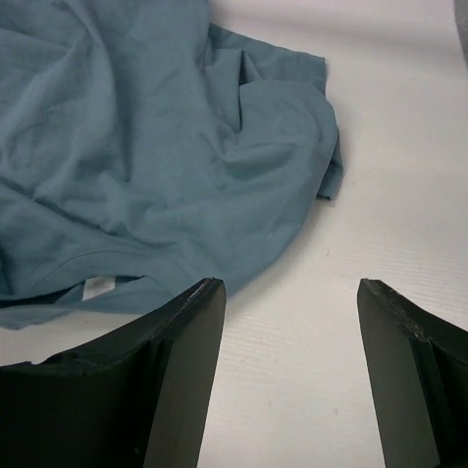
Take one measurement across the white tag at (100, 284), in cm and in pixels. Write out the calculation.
Physical size ≈ 2.8 cm
Edge pixels: (83, 291), (115, 280)
Apparent size = sqrt((115 - 83)^2 + (291 - 280)^2) = 34 px
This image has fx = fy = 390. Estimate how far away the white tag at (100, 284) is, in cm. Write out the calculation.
Distance from the camera = focal length * physical size / apparent size = 390 * 2.8 / 34 = 32.1 cm
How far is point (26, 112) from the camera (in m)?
0.334
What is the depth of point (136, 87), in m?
0.363
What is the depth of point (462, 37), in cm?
37.4
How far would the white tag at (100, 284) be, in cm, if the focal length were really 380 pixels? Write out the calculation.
Distance from the camera = focal length * physical size / apparent size = 380 * 2.8 / 34 = 31.3 cm
